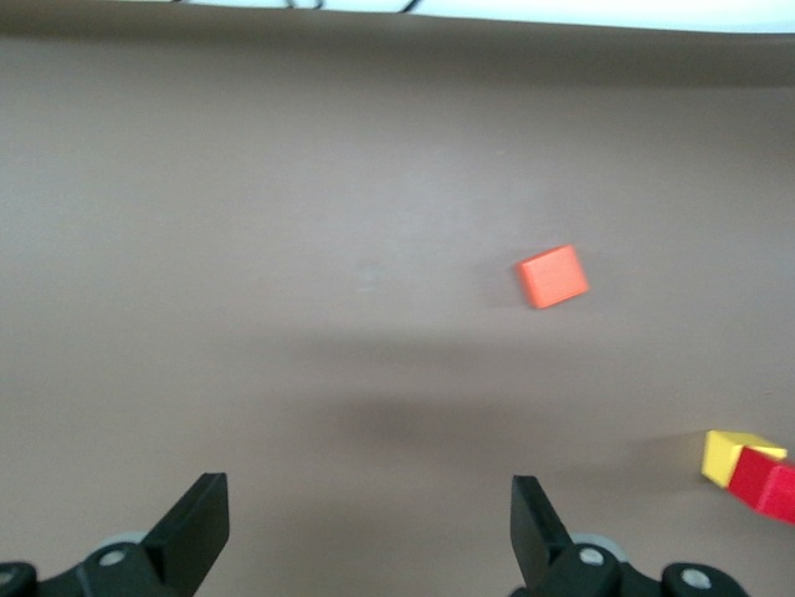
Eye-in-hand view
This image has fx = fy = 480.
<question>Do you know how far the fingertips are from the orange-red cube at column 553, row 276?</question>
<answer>About 364 mm</answer>
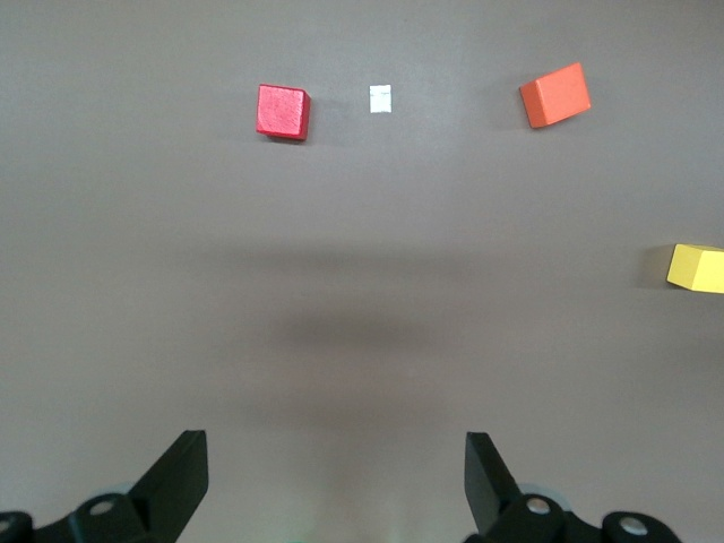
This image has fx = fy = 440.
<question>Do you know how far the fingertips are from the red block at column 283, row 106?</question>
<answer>About 396 mm</answer>
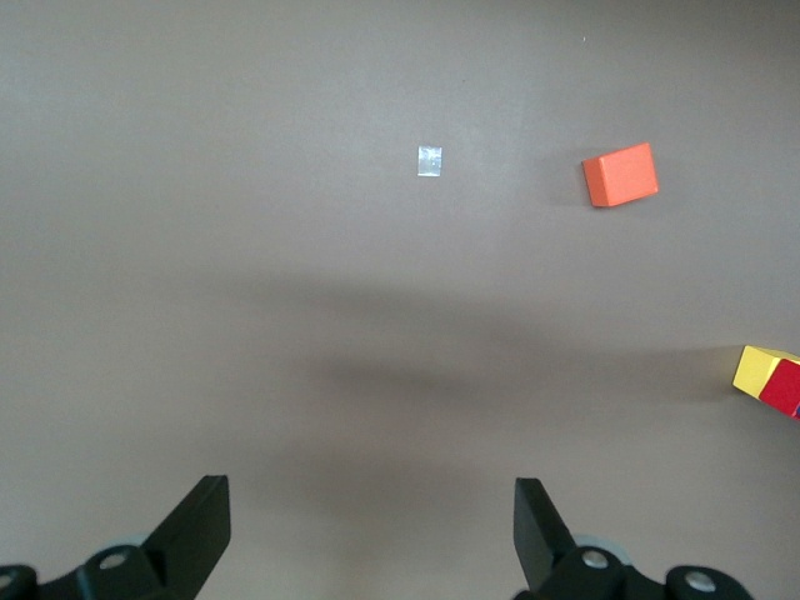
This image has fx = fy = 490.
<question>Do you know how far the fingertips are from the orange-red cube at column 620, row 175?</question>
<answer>About 420 mm</answer>
